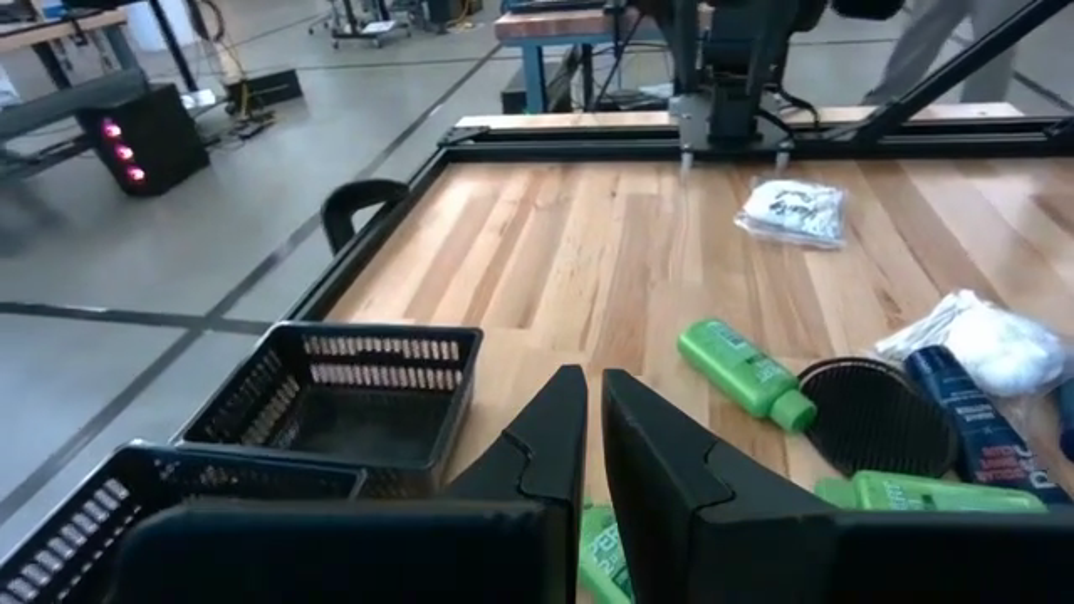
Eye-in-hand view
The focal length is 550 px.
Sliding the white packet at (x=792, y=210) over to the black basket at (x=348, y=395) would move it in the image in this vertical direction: down.
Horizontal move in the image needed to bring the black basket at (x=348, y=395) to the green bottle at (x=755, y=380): right.
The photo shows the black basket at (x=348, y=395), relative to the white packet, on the left.
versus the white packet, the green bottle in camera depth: closer
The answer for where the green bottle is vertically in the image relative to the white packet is down.
